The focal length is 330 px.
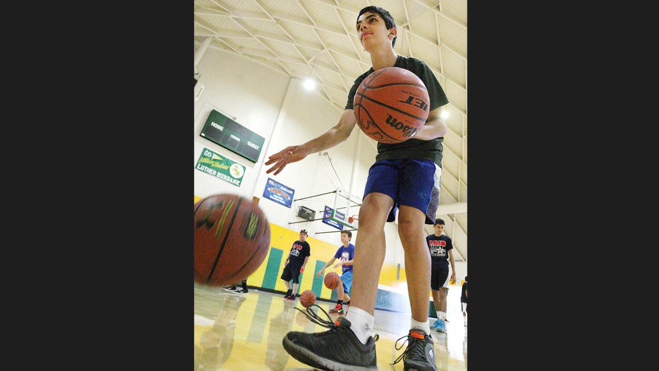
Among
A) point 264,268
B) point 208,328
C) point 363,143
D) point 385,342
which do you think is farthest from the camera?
point 363,143

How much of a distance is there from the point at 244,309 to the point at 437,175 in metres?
1.79

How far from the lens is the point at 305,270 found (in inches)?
381

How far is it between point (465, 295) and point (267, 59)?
27.3ft

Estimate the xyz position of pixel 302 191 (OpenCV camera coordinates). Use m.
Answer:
(-0.83, 0.17, 10.38)

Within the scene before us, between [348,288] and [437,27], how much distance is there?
244 inches

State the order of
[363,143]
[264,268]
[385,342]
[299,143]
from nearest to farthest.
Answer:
[385,342]
[264,268]
[299,143]
[363,143]

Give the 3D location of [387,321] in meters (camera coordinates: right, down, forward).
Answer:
(0.74, 1.73, 4.23)

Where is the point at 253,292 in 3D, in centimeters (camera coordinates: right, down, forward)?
(-153, 216, 674)

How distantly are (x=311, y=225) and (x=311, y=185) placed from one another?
4.23 feet

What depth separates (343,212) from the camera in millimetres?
11370

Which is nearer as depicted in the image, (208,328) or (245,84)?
(208,328)

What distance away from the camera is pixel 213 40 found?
357 inches

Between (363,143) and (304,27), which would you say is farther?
(363,143)

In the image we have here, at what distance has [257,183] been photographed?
9.21 metres

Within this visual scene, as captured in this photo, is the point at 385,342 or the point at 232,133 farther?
the point at 232,133

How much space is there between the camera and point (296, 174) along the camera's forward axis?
10.3 metres

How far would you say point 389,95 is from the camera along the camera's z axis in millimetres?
1160

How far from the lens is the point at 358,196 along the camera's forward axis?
1193 centimetres

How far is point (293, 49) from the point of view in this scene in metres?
9.75

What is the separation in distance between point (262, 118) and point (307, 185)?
8.09ft

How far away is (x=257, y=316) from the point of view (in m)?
2.12

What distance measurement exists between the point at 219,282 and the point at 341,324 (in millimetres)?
765
